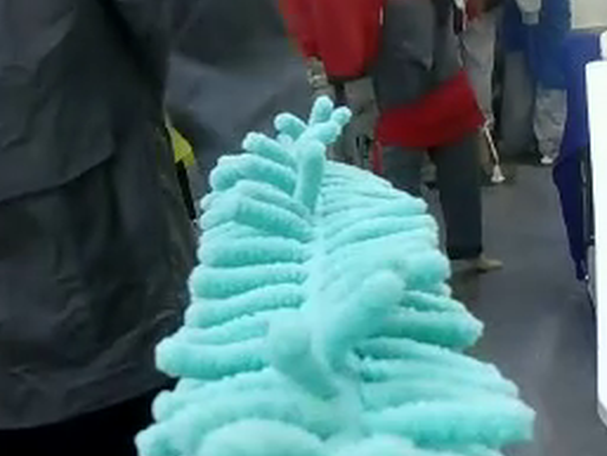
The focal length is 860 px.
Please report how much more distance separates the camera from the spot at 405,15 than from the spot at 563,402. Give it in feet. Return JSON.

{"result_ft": 1}

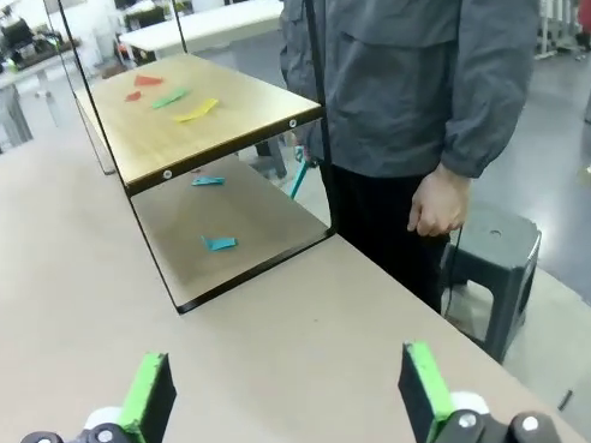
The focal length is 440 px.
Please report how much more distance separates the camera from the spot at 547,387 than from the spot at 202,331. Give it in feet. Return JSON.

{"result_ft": 2}

